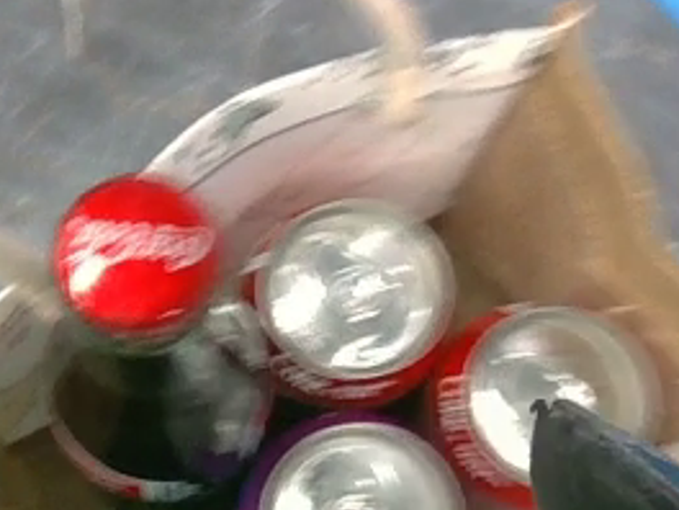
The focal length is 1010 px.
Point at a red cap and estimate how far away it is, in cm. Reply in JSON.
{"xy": [137, 245], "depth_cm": 15.3}
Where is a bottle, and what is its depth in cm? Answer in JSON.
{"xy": [160, 408], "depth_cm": 23.9}
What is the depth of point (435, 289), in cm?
29.2
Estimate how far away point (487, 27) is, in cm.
44.6
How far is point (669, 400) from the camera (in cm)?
29.1
